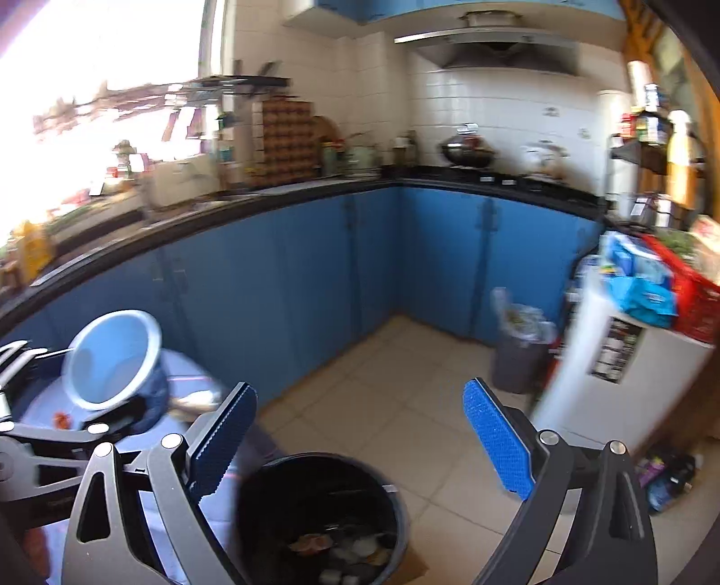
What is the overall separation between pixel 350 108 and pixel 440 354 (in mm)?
1587

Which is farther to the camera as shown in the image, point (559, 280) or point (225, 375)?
point (559, 280)

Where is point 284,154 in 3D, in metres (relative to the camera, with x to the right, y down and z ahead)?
(-0.354, -0.712, 1.130)

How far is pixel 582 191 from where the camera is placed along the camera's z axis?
103.6cm

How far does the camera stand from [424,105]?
56.14 inches

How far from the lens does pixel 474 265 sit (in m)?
1.168

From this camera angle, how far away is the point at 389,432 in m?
0.936

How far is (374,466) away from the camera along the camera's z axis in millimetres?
815

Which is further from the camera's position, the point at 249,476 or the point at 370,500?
the point at 370,500

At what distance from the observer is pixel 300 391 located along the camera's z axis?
44.11 inches

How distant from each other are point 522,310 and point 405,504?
0.877 meters

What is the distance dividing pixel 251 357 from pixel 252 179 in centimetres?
81.2

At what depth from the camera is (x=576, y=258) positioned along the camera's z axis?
79.9 cm

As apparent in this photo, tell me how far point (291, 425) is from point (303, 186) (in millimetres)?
934

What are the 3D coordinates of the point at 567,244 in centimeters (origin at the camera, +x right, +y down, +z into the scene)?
(82.8, -24.6, 85.5)

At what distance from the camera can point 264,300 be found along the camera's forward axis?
877 millimetres

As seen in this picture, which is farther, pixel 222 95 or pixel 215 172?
pixel 215 172

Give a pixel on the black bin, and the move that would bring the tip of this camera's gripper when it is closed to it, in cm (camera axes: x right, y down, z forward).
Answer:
(324,517), offset (-6.6, 35.8, 27.4)
